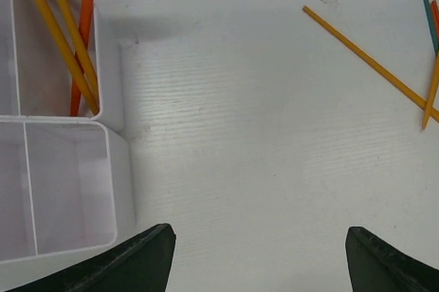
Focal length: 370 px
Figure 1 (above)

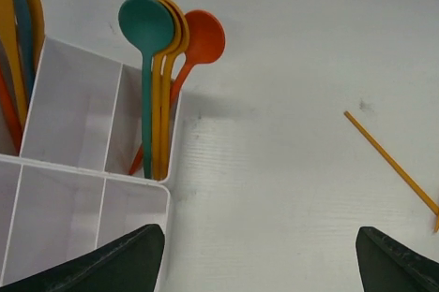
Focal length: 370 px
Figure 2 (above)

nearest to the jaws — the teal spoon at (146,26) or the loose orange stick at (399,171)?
teal spoon
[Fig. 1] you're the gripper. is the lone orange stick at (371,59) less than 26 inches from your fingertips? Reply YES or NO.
YES
